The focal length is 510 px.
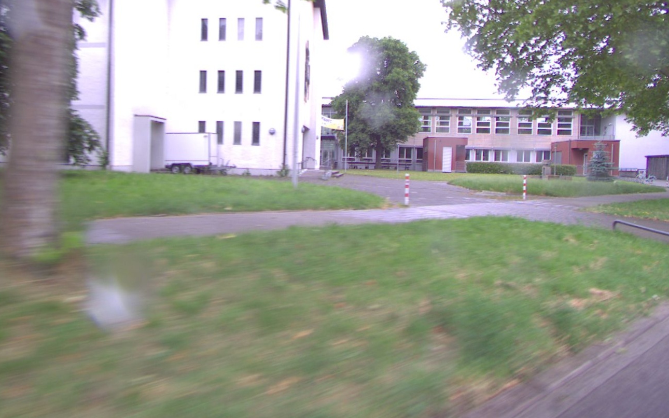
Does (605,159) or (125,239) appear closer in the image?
(125,239)

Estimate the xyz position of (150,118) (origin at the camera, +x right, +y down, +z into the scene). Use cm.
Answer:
(-968, -455, 2595)

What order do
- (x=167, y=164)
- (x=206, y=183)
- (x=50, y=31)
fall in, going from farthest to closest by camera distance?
(x=167, y=164) > (x=206, y=183) > (x=50, y=31)

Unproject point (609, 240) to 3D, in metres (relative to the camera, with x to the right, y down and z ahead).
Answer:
(4.66, 0.50, 9.41)

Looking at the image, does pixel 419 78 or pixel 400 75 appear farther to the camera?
pixel 419 78

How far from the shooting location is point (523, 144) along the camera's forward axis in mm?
65836

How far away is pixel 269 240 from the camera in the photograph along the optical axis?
22.5 feet

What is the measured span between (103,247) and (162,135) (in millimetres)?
23857

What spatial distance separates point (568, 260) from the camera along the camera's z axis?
24.8 feet

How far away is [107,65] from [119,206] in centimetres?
1699

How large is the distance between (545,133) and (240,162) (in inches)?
1881

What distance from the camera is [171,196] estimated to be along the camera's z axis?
1210 centimetres

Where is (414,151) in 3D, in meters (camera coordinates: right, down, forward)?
(10.07, -7.12, 67.13)

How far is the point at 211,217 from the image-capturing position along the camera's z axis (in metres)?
9.73

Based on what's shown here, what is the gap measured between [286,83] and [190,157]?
688cm

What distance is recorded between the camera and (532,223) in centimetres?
1143

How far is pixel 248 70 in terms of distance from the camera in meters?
29.6

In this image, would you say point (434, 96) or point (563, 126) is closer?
point (563, 126)

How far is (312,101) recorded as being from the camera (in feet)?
135

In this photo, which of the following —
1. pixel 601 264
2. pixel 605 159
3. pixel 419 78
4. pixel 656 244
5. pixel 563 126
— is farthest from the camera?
pixel 563 126

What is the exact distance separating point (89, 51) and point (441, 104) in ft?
160

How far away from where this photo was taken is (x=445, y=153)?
194ft

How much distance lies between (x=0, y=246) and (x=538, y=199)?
18688mm
